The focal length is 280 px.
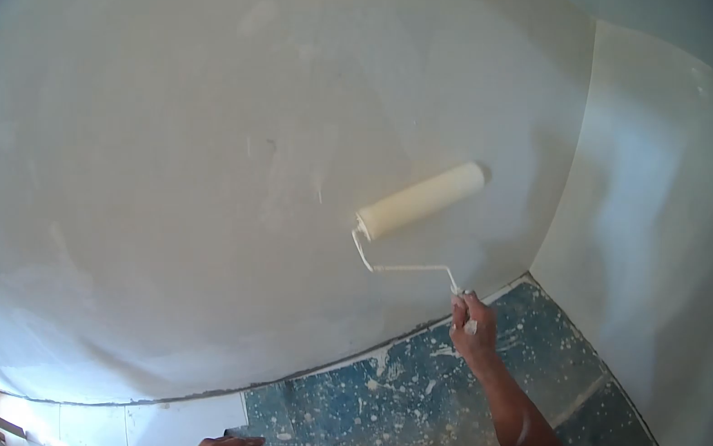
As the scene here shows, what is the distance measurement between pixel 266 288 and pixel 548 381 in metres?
0.87

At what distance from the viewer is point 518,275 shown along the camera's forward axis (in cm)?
95.8

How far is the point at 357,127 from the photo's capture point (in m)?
0.37

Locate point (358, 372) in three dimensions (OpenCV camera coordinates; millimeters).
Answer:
(5, 442, 743)

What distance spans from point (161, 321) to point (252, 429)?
1.480 ft

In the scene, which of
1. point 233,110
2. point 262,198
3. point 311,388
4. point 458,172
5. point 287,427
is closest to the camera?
point 233,110

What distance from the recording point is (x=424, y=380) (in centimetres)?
70.6

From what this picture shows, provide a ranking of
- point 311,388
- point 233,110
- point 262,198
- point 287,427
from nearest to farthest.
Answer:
point 233,110 < point 262,198 < point 287,427 < point 311,388

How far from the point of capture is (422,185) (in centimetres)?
44.5

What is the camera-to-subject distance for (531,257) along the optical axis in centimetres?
92.0

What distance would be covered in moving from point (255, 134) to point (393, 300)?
1.638 ft

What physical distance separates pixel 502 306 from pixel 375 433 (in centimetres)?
61.4

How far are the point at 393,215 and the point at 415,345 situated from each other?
0.54m

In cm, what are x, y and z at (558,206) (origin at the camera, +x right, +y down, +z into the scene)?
(67.5, -5.5, 75.3)

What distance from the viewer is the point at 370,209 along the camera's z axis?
1.441 ft

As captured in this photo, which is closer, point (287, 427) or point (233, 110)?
point (233, 110)

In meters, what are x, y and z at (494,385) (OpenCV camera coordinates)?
(0.229, 0.271, 0.367)

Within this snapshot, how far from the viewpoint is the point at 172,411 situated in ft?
1.99

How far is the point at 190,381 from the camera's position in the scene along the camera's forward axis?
59.2 centimetres

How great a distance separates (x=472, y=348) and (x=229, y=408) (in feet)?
2.36

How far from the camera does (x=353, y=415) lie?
0.64 m

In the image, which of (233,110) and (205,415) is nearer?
(233,110)

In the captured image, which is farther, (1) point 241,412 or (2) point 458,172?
(1) point 241,412
